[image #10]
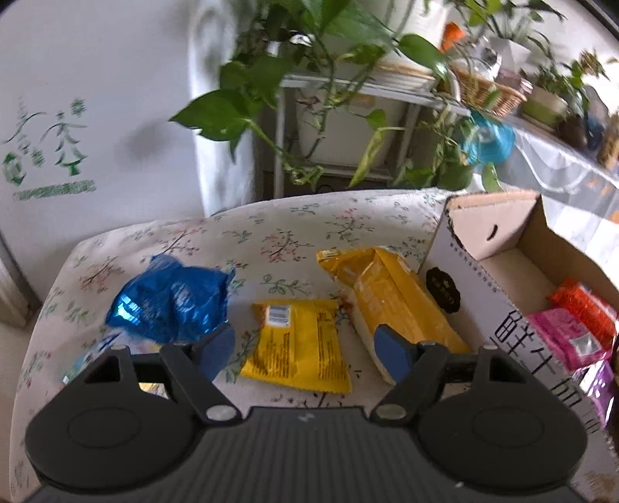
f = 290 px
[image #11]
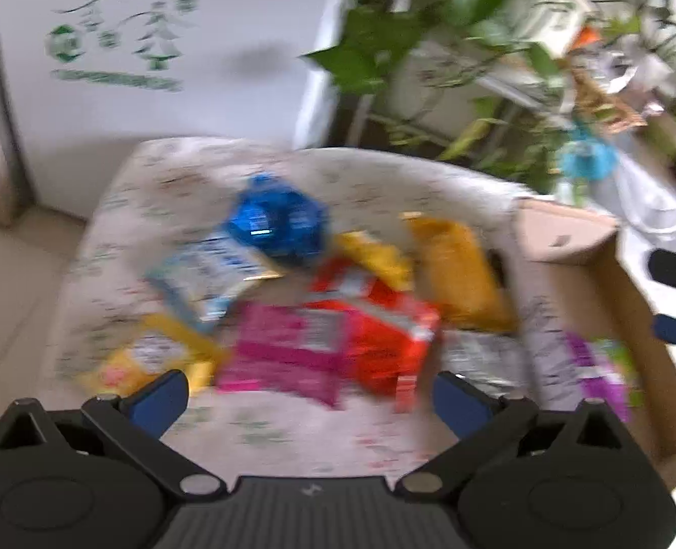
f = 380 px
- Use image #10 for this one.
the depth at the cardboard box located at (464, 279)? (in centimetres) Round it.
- The camera is separated from the cardboard box located at (464, 279) by 19 centimeters.
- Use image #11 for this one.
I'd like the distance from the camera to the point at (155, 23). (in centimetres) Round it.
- The distance between the camera and the point at (155, 23) comes out to 30 centimeters.
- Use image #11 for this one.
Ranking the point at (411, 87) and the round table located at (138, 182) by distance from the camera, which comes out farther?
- Depth comparison of the point at (411, 87) and the round table located at (138, 182): the farther is the point at (411, 87).
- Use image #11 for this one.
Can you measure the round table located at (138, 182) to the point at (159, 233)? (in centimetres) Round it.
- The distance from the round table located at (138, 182) to the point at (159, 233) is 8 centimeters.
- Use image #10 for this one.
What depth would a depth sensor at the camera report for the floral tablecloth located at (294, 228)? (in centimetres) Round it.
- The floral tablecloth located at (294, 228) has a depth from the camera of 31 centimeters.
